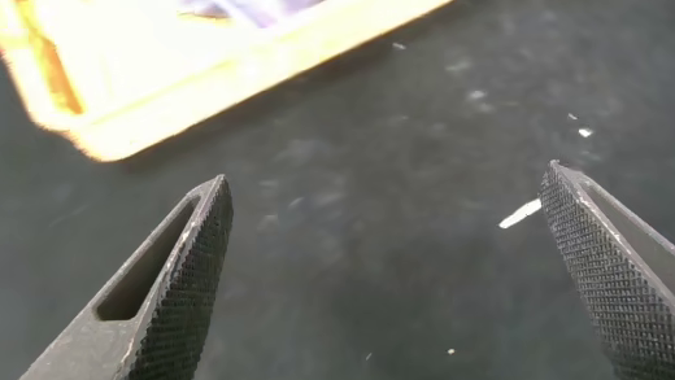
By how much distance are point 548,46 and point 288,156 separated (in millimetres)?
282

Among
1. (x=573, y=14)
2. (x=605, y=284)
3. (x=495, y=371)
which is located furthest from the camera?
(x=573, y=14)

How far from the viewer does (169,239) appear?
9.5cm

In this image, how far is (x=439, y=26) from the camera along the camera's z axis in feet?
1.396

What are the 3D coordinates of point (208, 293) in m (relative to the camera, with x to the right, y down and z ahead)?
(-0.031, 0.025, 0.103)

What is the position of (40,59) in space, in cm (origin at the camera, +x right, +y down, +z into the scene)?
(-24.2, -10.7, 35.1)

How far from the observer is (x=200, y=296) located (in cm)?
9.8

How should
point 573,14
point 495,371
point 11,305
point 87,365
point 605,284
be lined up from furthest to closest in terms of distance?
point 573,14 > point 11,305 > point 495,371 > point 605,284 > point 87,365

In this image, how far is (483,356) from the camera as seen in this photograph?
12.76 inches

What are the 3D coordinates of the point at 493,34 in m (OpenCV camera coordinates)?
(0.159, -0.158, 0.420)

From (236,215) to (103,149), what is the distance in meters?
0.128

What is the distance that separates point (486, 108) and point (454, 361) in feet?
0.754

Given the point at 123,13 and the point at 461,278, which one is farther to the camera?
the point at 123,13

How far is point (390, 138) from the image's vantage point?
0.388 meters

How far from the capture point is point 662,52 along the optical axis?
1.333 ft

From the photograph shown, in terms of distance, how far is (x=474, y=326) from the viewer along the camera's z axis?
0.332m

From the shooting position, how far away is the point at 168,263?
0.287 feet

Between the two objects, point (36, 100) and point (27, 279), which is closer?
point (36, 100)

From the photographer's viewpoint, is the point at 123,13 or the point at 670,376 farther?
the point at 123,13

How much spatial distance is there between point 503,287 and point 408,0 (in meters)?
0.276

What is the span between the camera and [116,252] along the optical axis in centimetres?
36.2

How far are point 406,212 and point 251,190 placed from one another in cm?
13.9

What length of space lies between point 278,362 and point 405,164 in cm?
20.0
